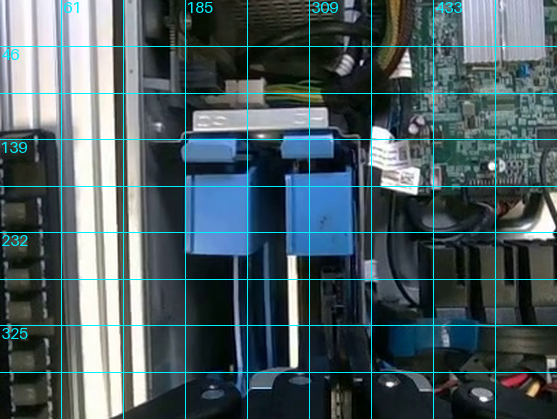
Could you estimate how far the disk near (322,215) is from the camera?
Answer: Estimated at 17.5 centimetres.
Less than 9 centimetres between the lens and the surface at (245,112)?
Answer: No
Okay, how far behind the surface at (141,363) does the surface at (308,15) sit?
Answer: Estimated 6.6 centimetres.
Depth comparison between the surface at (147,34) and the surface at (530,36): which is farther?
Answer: The surface at (530,36) is the farther one.
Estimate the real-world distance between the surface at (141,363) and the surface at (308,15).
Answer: Roughly 15.9 centimetres in a straight line.
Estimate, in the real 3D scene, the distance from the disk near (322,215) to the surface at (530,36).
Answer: Somewhere around 18.8 centimetres.
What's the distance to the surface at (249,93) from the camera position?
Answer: It's roughly 22.9 centimetres from the lens.
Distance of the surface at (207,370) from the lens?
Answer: The depth is 22.9 centimetres.
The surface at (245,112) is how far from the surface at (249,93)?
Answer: roughly 5.7 centimetres
